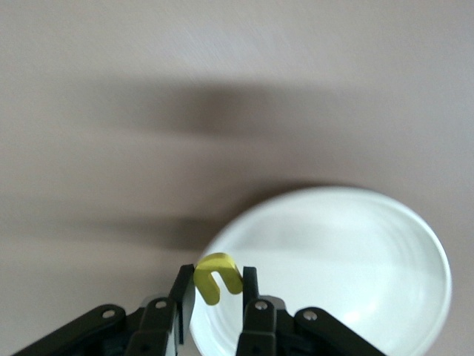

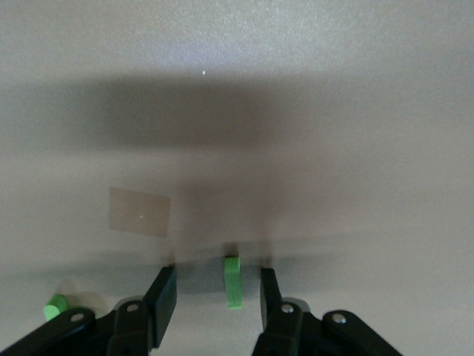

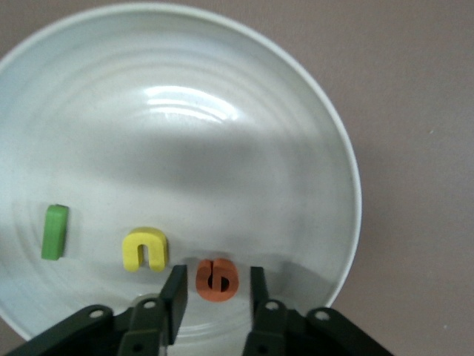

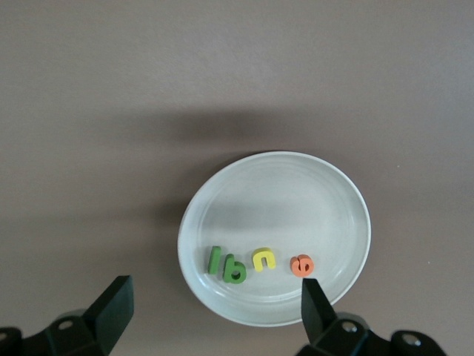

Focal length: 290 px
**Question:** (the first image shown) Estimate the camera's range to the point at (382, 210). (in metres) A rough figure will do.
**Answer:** 0.20

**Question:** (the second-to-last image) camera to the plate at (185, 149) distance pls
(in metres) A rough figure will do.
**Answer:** 0.15

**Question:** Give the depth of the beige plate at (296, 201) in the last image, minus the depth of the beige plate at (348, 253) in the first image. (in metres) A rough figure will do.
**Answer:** 0.08

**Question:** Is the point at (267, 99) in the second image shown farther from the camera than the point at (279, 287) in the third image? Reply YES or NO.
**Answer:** NO

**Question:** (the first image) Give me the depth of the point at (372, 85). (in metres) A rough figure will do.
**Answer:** 0.19

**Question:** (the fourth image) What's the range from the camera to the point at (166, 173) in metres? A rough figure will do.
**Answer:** 0.29

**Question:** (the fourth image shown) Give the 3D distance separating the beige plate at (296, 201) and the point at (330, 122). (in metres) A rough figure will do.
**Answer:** 0.09

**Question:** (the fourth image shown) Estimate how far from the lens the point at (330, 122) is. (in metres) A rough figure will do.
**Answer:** 0.29

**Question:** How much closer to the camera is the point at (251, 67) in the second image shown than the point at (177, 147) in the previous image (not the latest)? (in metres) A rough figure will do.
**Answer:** 0.03

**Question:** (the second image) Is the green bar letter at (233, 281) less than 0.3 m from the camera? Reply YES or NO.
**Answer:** YES

